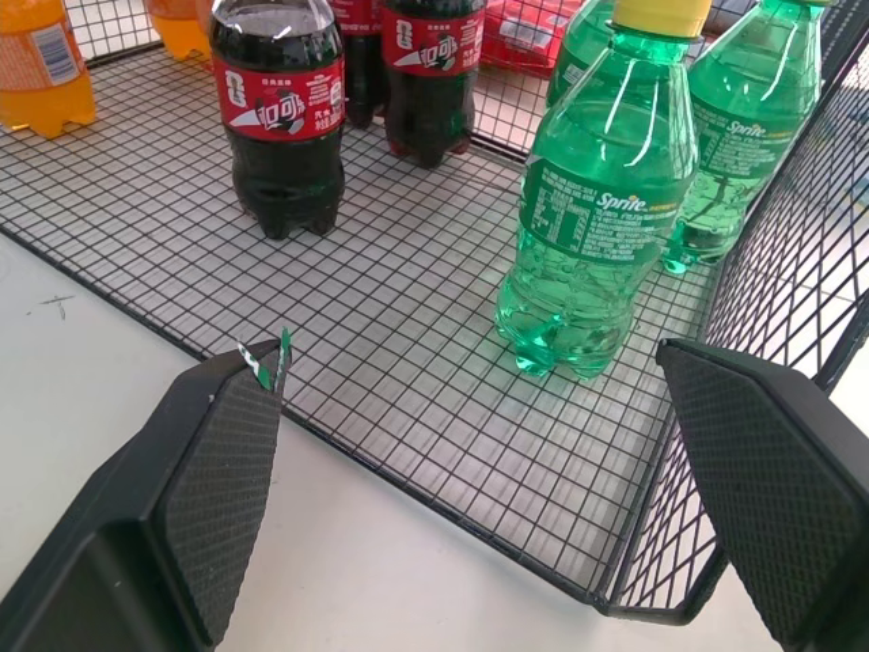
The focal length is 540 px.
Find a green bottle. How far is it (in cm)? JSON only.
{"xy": [614, 152], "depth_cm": 18.1}
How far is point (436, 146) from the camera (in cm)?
35.6
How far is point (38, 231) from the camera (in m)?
0.297
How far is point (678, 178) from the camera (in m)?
0.186
